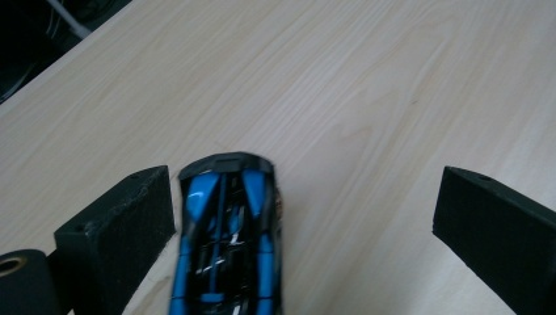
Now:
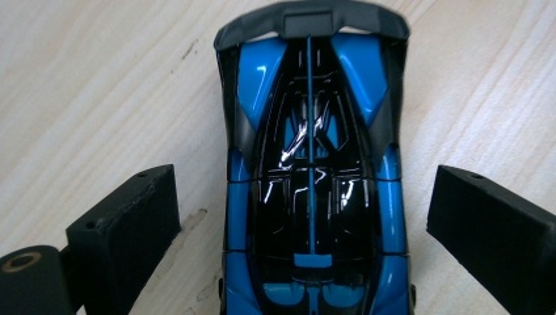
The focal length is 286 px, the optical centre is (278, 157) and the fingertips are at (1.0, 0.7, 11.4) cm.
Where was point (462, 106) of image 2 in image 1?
[330, 205]
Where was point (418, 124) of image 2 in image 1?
[303, 218]
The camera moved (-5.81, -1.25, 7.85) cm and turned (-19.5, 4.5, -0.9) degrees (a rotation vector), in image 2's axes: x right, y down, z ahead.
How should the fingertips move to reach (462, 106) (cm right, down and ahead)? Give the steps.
Match in image 1: (330, 205)
Lens distortion: small
Without the rotation = (330, 205) rotated by (19.5, -4.5, 0.9) degrees = (307, 107)
Parallax in x = 307 - 462 = -155 px
Pixels from centre = 307 - 278 = 29 px
Depth = (focal length * move right - pixels from centre * move ahead) / parallax = (286 * (-5.81) - 29 * 7.85) / (-155) = (-1661.66 - 227.65) / (-155) = -1889.31 / (-155) = 12.2 cm
Right of the camera = (x - centre x) * depth / focal length = (462 - 278) * 12.2 / 286 = 7.8 cm
Down from the camera = (y - centre y) * depth / focal length = (106 - 157) * 12.2 / 286 = -2.2 cm
From the fingertips = (right, down, depth) - fingertips = (7.8, -2.2, 12.2) - (1.0, 0.7, 11.4) = (6.8, -2.9, 0.8) cm
Between the fingers? no
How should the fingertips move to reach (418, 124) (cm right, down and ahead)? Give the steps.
Match in image 1: (303, 218)
Lens distortion: small
Without the rotation = (303, 218) rotated by (19.5, -4.5, 0.9) degrees = (280, 120)
Parallax in x = 280 - 418 = -138 px
Pixels from centre = 280 - 278 = 2 px
Depth = (focal length * move right - pixels from centre * move ahead) / parallax = (286 * (-5.81) - 2 * 7.85) / (-138) = (-1661.66 - 15.7) / (-138) = -1677.36 / (-138) = 12.2 cm
Right of the camera ≈ 6.1 cm
Down from the camera ≈ -1.5 cm
From the fingertips = (right, down, depth) - fingertips = (6.1, -1.5, 12.2) - (1.0, 0.7, 11.4) = (5.1, -2.2, 0.8) cm
Between the fingers? no
